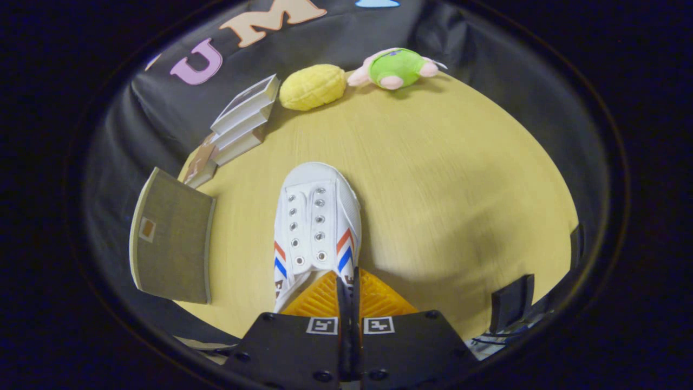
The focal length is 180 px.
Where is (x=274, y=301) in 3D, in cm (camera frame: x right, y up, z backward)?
(-10.2, -15.2, -18.5)

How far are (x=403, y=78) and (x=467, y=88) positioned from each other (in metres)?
0.172

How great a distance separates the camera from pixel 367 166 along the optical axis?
0.236 m

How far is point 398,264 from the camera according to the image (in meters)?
0.168

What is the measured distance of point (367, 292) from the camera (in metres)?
0.110

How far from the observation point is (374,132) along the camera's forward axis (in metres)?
0.263

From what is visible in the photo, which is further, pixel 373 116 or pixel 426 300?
pixel 373 116

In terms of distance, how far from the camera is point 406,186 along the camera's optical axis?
206mm

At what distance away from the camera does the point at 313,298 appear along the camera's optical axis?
3.98 inches

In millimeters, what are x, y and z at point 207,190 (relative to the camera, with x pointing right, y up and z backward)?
(-375, 35, -353)

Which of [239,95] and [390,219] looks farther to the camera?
[239,95]

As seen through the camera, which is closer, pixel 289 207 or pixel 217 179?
pixel 289 207

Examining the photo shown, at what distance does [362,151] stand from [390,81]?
7.34 inches

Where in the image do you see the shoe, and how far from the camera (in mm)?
(316,225), 158 mm

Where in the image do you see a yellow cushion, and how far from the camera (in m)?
(313, 86), 0.292 m

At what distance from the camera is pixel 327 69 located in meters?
0.288

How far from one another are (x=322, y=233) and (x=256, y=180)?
22.1 cm

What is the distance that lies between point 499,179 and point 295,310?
268mm

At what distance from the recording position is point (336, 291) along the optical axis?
108mm

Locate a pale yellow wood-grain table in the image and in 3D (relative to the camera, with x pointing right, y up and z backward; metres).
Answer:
(460, 179), at (0.136, 0.033, -0.189)
